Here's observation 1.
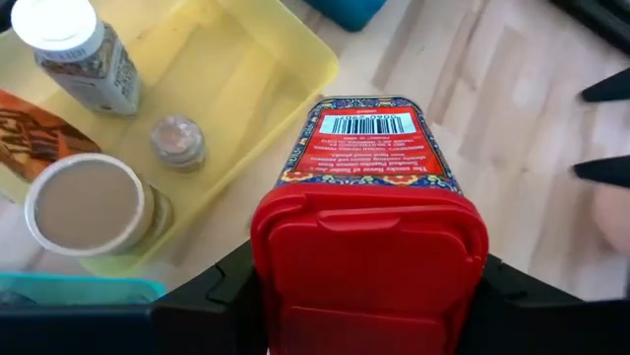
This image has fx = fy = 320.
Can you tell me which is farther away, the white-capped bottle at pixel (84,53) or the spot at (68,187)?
Probably the white-capped bottle at pixel (84,53).
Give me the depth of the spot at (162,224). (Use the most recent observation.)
About 0.235 metres from the camera.
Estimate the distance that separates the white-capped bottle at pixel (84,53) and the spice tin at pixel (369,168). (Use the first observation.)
Roughly 0.224 metres.
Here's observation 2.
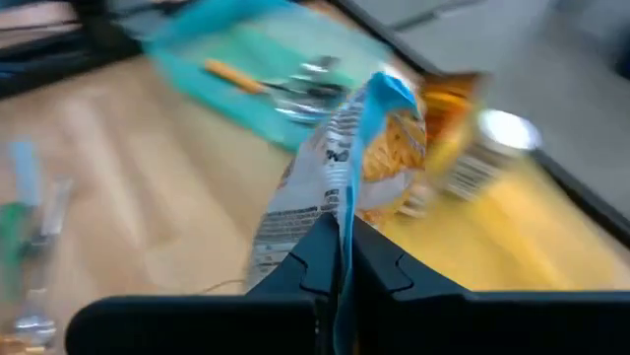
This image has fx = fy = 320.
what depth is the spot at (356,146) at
The depth is 0.110 metres.
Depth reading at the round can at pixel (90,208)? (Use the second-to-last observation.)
0.178 metres or so.
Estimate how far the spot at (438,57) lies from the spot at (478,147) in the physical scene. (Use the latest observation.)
About 0.258 metres.
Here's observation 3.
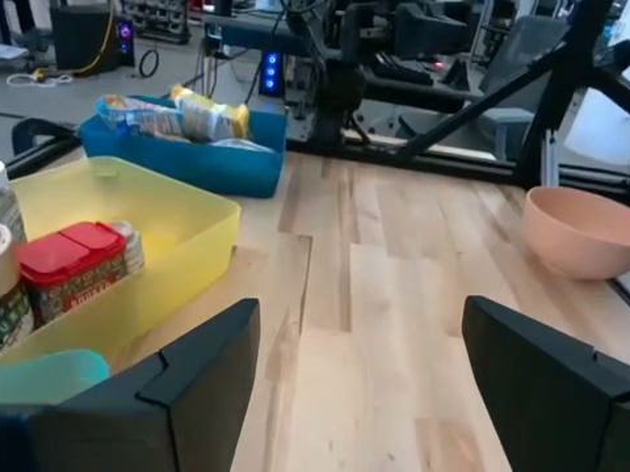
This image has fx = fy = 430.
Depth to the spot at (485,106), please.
Estimated at 0.695 metres.
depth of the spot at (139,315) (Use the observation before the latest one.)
It's about 0.035 metres away.
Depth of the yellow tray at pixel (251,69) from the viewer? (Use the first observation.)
Around 0.337 metres.
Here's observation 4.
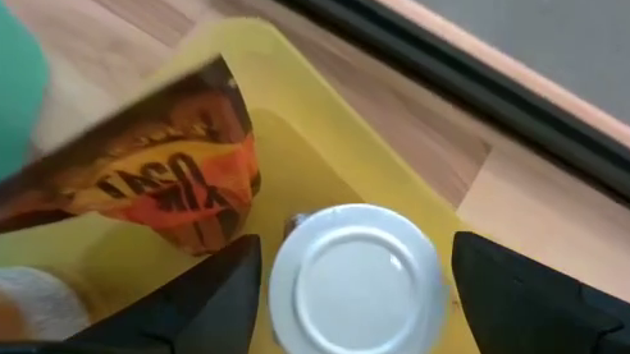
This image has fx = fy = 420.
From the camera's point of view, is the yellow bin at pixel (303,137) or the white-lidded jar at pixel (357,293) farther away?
The yellow bin is deeper.
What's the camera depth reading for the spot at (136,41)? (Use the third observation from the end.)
Looks like 0.457 metres.
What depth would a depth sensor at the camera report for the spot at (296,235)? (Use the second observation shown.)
The camera is 0.107 metres from the spot at (296,235).
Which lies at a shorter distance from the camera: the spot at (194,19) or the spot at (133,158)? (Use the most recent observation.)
The spot at (133,158).
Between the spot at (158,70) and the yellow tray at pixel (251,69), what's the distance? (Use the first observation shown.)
The distance is about 0.090 metres.
